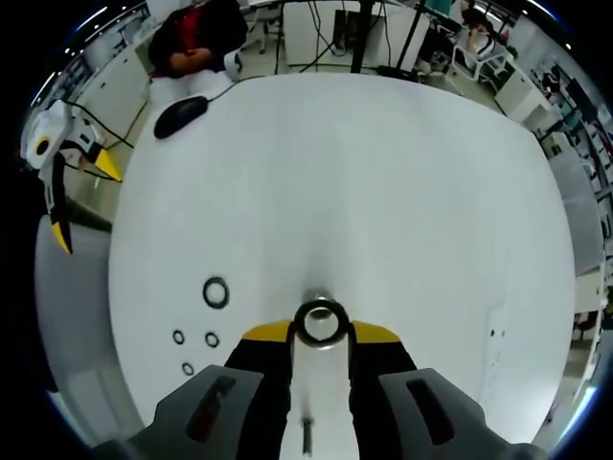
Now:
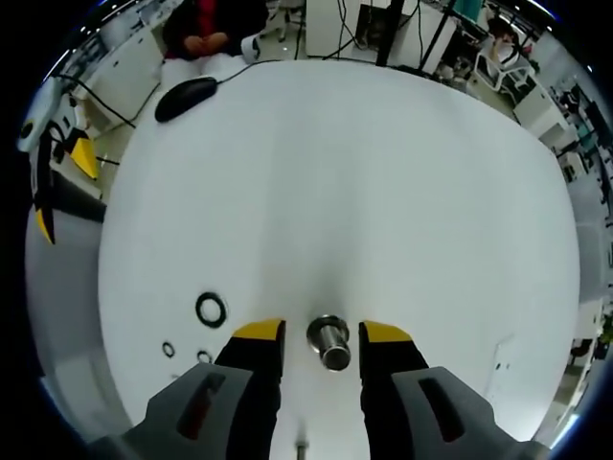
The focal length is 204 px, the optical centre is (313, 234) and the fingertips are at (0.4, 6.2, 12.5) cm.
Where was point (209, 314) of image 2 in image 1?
[215, 296]
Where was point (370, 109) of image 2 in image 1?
[347, 114]
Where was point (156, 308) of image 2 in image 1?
[166, 299]
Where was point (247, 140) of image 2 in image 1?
[239, 150]
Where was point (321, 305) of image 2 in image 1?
[313, 289]
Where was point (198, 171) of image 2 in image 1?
[198, 179]
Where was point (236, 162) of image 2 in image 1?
[230, 169]
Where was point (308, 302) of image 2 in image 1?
[302, 286]
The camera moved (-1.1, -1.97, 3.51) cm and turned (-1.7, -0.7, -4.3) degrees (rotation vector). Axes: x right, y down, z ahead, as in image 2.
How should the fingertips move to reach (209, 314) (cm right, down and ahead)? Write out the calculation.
Match in image 1: (215, 296)
Lens distortion: too large to triangulate
Depth by eye: about 16.5 cm
Right of the camera: about -9.9 cm
Down from the camera: about 7.6 cm
Offset = (right, down, depth) - fingertips = (-9.9, 7.6, 16.5) - (0.4, 6.2, 12.5) = (-10.3, 1.4, 4.0) cm
Between the fingers? no
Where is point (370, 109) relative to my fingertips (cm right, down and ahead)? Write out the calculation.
Match in image 1: (347, 114)
Lens distortion: too large to triangulate
Depth by eye: about 21.8 cm
Right of the camera: about 7.2 cm
Down from the camera: about -16.0 cm
Offset = (right, down, depth) - fingertips = (7.2, -16.0, 21.8) - (0.4, 6.2, 12.5) = (6.8, -22.2, 9.3) cm
Between the fingers? no
